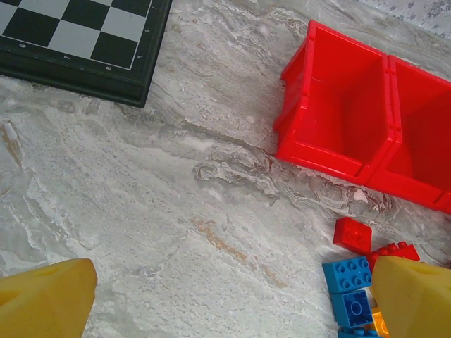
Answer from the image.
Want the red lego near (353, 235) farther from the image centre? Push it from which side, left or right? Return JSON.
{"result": "left"}
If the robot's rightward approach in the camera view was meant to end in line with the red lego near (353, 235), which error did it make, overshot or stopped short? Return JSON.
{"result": "stopped short"}
